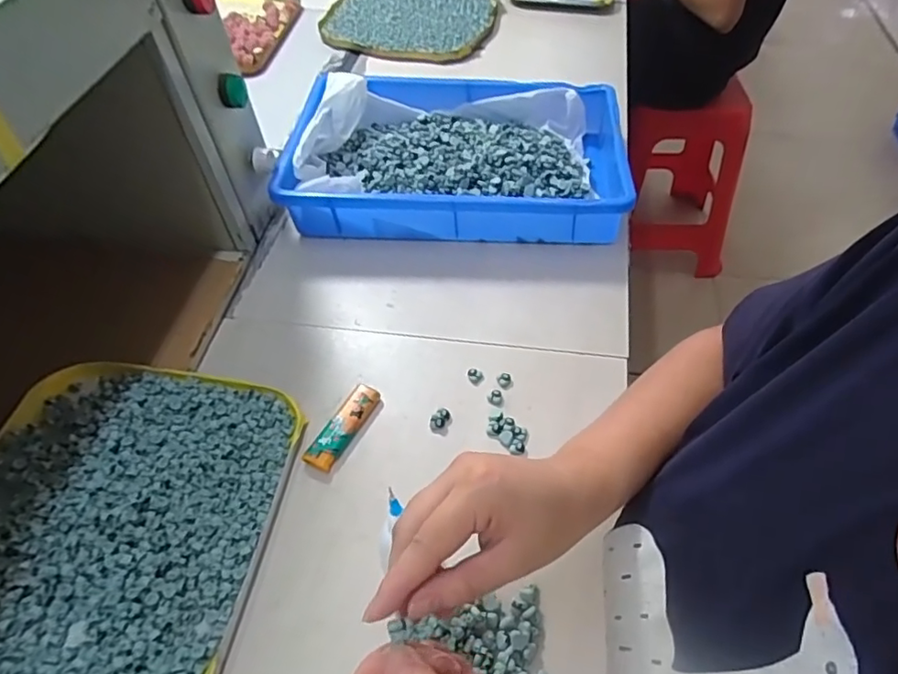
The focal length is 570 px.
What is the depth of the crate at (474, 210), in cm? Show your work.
Edges: (271, 176), (633, 185)
True size ≈ 40.9 cm
Size in the image = √((633 − 271)² + (185 − 176)²) = 362 px
Depth = focal length × true size ÷ size in the image = 570 × 40.9 ÷ 362 = 64.4 cm
